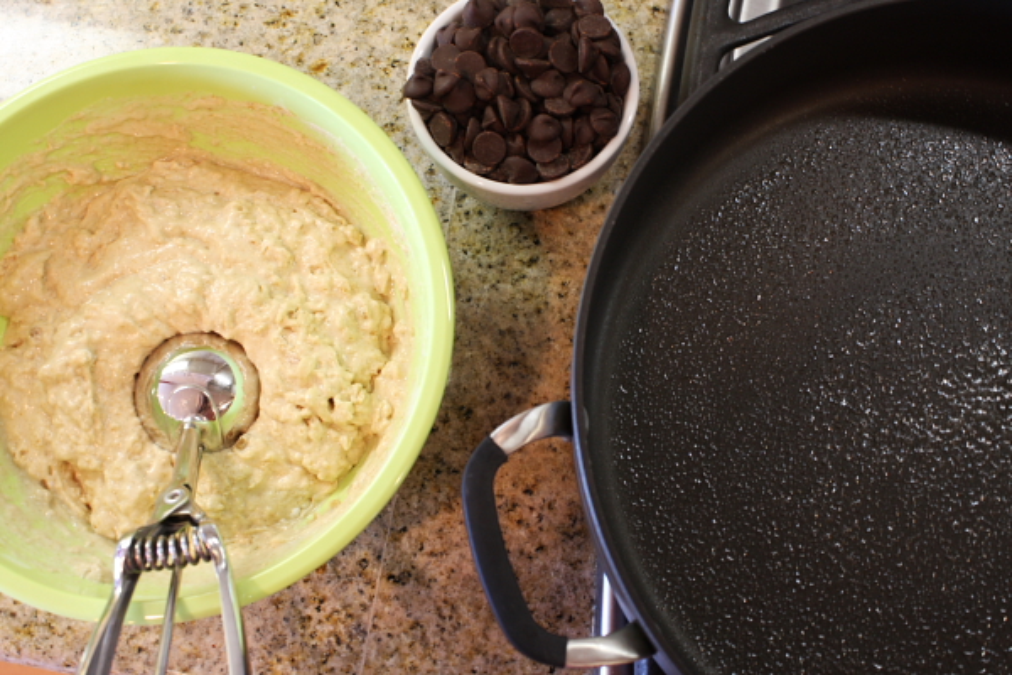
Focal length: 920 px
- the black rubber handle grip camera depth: 0.432 meters.
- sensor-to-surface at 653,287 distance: 0.493 meters.
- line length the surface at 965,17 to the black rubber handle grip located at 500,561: 0.373 meters.
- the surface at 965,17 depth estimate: 0.487 meters.
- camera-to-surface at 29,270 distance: 0.532 meters.
